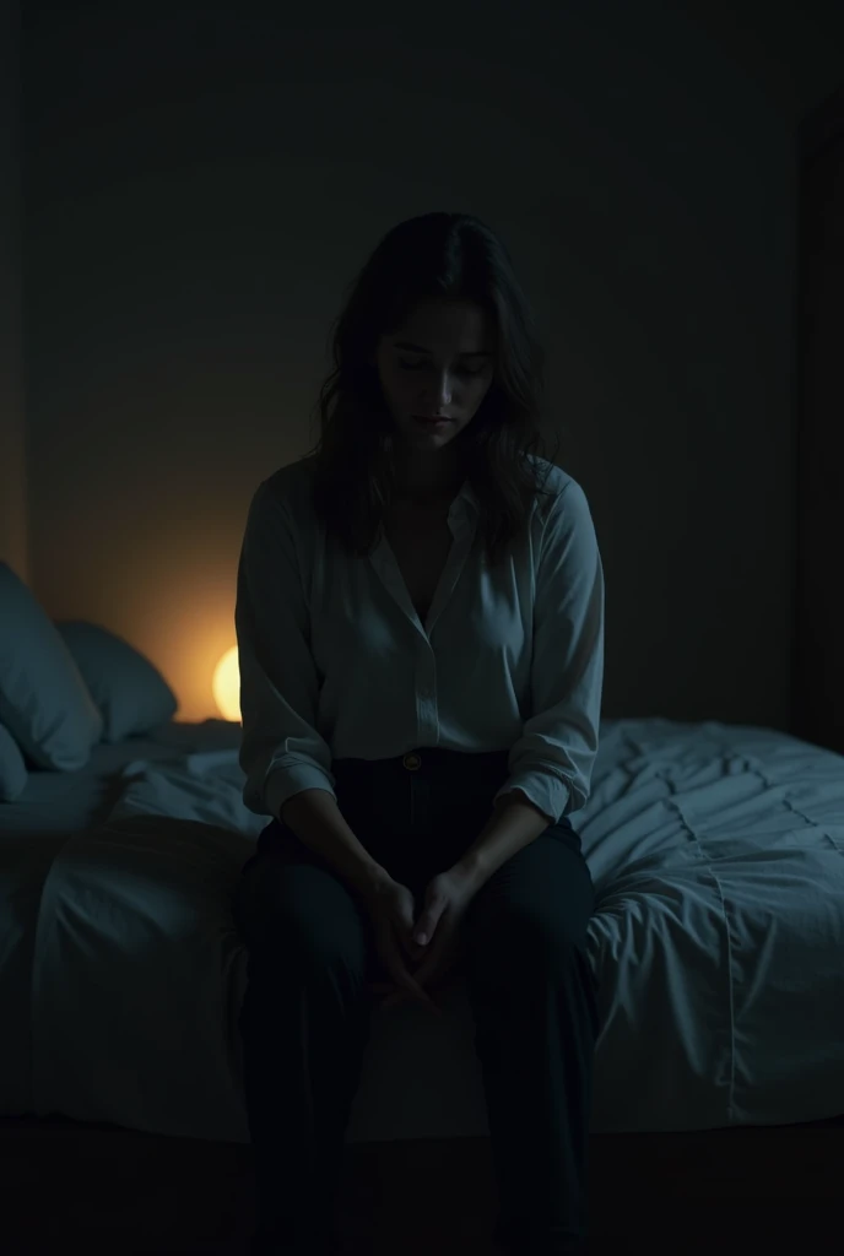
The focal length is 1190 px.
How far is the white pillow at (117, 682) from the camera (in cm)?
269.9
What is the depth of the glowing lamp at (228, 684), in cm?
332.4
